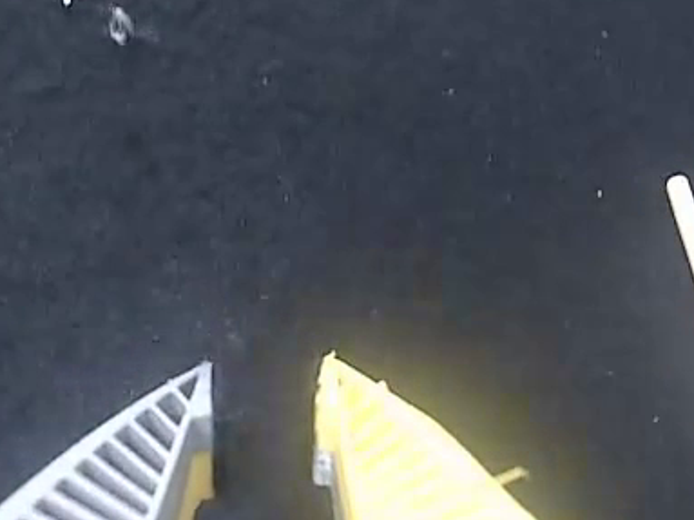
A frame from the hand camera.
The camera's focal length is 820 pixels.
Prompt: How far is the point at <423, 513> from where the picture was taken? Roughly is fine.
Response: 10 centimetres

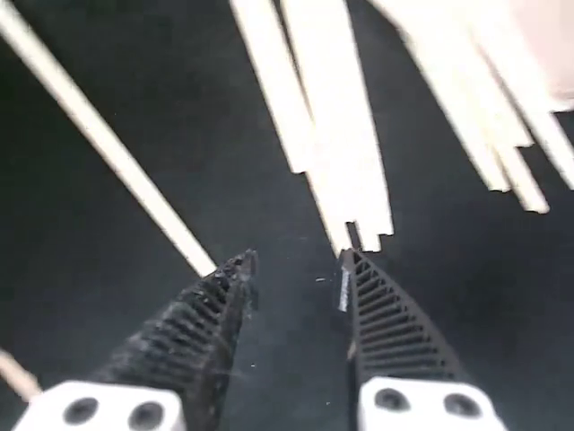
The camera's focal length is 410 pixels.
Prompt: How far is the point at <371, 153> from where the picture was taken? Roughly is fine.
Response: 19 centimetres

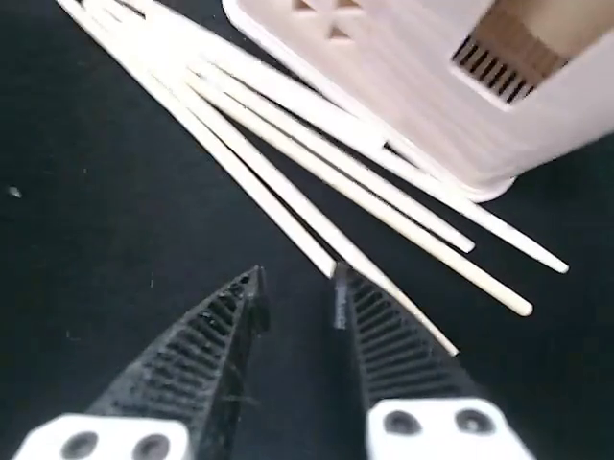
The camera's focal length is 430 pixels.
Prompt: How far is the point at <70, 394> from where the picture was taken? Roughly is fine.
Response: 15 centimetres

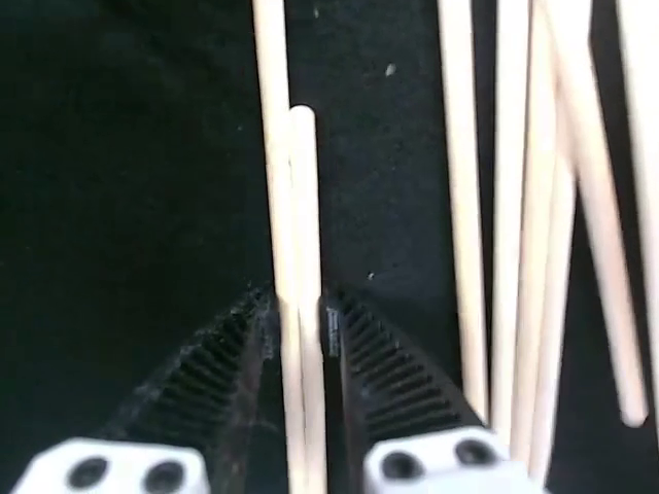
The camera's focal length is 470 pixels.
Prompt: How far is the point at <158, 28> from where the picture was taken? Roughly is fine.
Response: 11 centimetres

